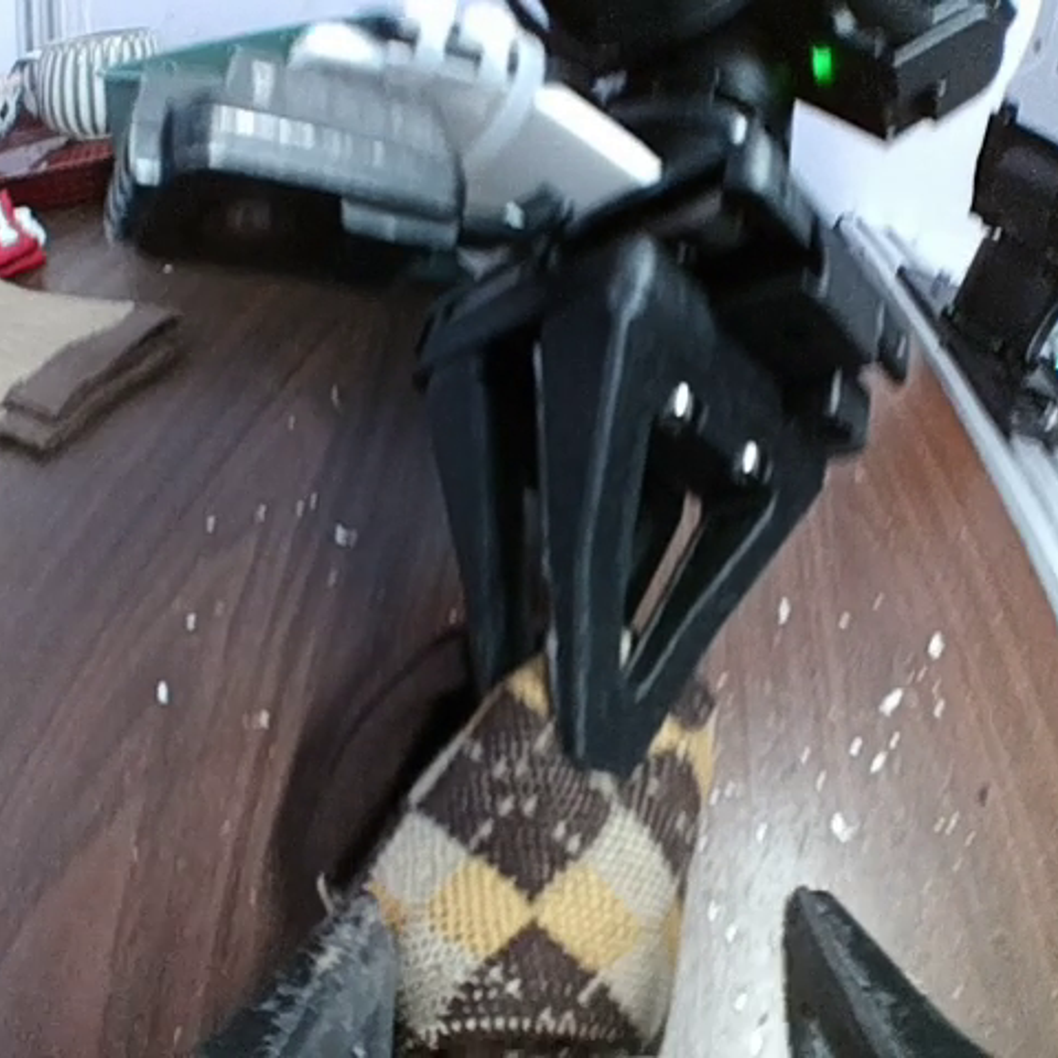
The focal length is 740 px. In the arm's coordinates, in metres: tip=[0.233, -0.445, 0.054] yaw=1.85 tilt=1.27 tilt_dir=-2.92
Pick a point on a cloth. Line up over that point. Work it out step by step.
Cloth: pixel (12, 362)
Spot straight below the gripper: (588, 930)
Gap right in the picture ~ -0.206 m
Gap up in the picture ~ 0.162 m
Picture right, in the arm's axes = (cos(yaw), sin(yaw)) = (cos(1.85), sin(1.85)) = (-0.276, 0.961)
Picture up, in the arm's axes = (-sin(yaw), cos(yaw)) = (-0.961, -0.276)
Move = gap right * picture right + gap up * picture up = -0.206 * (-0.276, 0.961) + 0.162 * (-0.961, -0.276) = (-0.099, -0.243) m
Goal = tip + move = (0.233, -0.445) + (-0.099, -0.243) = (0.134, -0.688) m
Distance to move = sqrt((-0.099)**2 + (-0.243)**2) = 0.262 m
Already lined up (within 0.02 m)? 0.262 >= 0.02, so no
